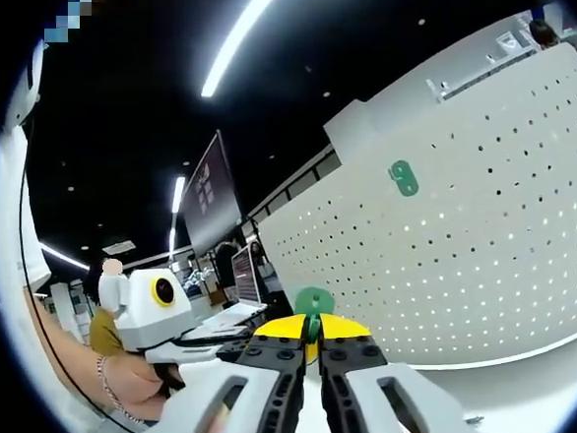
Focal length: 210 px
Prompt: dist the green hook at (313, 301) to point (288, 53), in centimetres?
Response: 231.9 centimetres

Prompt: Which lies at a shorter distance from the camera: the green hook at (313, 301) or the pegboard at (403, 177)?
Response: The green hook

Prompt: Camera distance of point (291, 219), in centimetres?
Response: 40.6 centimetres

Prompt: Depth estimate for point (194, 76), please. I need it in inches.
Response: 60.9 inches

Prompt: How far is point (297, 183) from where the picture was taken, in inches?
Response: 179.8 inches

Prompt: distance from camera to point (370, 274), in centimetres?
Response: 29.0 centimetres

